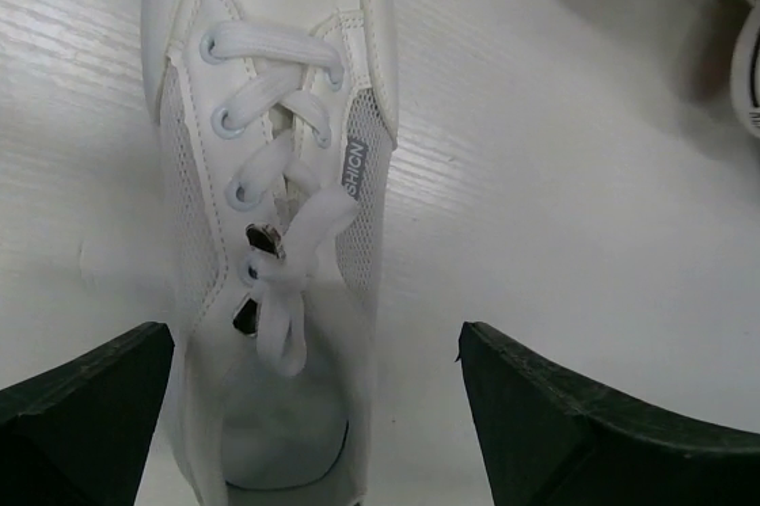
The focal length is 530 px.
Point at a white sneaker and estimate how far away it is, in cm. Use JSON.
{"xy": [269, 52], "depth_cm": 14.1}
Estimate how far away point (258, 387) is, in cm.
15.6
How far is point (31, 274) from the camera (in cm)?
19.1
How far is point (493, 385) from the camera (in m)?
0.123
